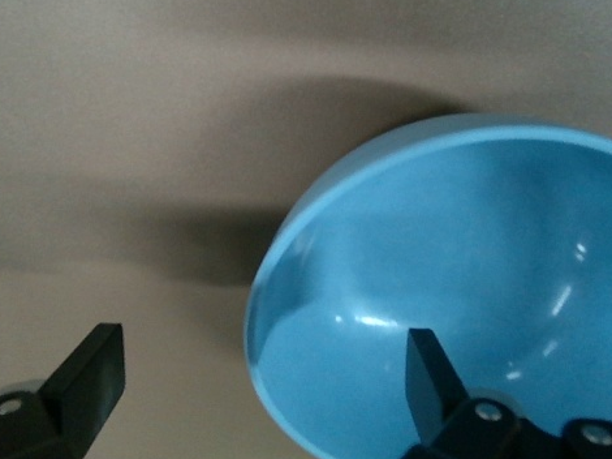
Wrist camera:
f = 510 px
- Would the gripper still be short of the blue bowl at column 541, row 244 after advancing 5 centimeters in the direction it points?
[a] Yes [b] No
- b
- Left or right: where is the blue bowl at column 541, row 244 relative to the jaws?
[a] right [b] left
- a
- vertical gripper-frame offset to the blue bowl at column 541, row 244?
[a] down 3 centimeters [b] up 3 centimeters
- b
